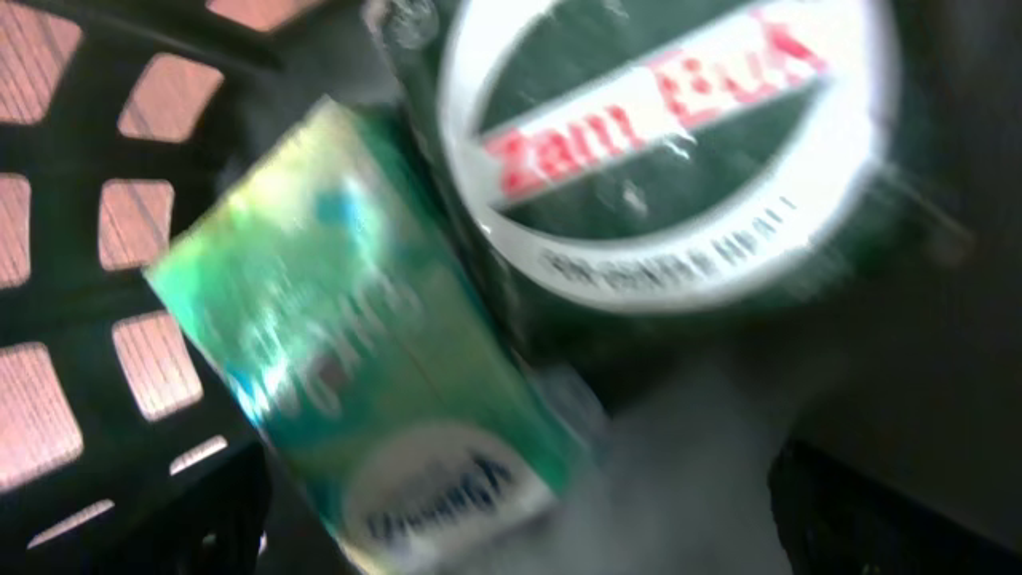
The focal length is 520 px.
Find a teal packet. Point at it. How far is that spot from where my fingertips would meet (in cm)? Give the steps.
Where the fingertips would meet: at (508, 472), depth ≈ 9.5 cm
Teal packet: at (313, 289), depth ≈ 8.3 cm
Ahead = object depth - fingertip depth = 8.3 - 9.5 = -1.2 cm
Right of the fingertips ≈ -3.1 cm
Down from the fingertips ≈ -3.3 cm
Total distance = sqrt(ahead^2 + right^2 + down^2) = sqrt((-1.2)^2 + (-3.1)^2 + (-3.3)^2) = 4.7 cm
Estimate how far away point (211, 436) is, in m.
0.11
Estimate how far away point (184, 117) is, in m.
0.09
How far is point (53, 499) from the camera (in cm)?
8.4
